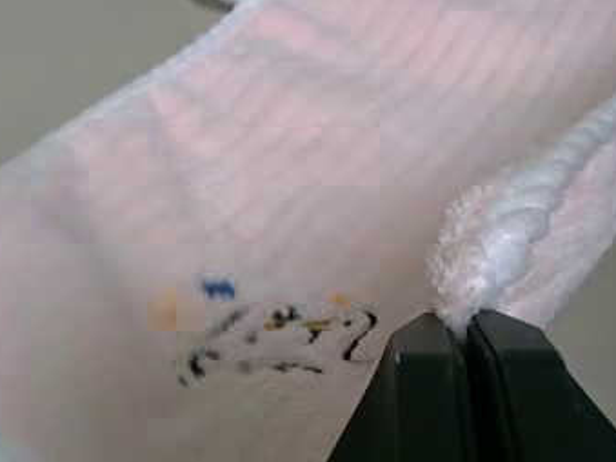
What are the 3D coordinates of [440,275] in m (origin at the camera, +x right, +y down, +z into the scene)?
(0.018, 0.006, 0.094)

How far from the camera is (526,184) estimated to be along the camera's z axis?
10.9cm

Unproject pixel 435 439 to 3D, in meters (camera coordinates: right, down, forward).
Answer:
(0.012, 0.019, 0.064)

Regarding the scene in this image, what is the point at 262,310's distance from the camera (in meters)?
0.196

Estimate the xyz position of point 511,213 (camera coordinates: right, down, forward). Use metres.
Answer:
(0.030, -0.003, 0.103)

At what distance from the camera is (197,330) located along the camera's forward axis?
18.9cm

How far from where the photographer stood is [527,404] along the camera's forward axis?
2.65 inches

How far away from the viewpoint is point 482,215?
102 mm

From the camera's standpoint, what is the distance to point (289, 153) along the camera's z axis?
240 millimetres

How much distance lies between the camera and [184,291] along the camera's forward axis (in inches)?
7.73

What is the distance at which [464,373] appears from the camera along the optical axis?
0.073m

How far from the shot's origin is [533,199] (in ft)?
0.354
